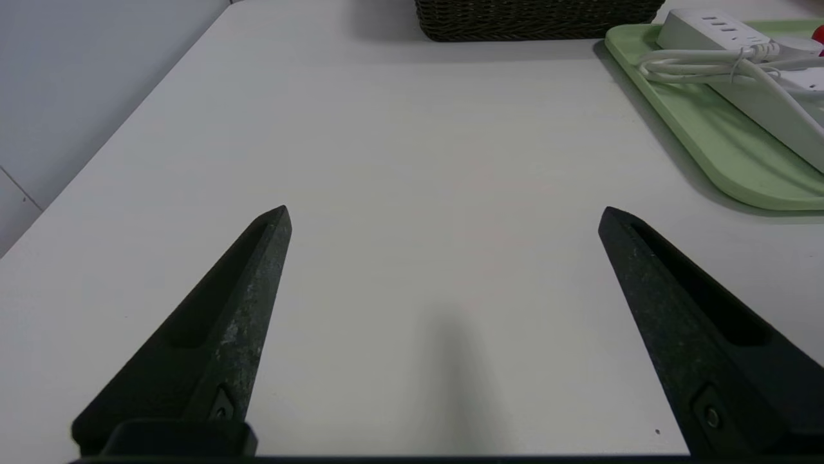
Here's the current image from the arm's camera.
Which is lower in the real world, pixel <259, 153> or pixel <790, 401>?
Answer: Pixel <259, 153>
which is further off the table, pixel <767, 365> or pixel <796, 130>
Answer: Pixel <767, 365>
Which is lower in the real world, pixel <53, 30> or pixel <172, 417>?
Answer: Pixel <53, 30>
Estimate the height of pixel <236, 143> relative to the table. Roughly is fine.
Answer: 0 centimetres
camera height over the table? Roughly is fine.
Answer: 18 centimetres
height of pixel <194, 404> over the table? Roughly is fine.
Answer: 12 centimetres
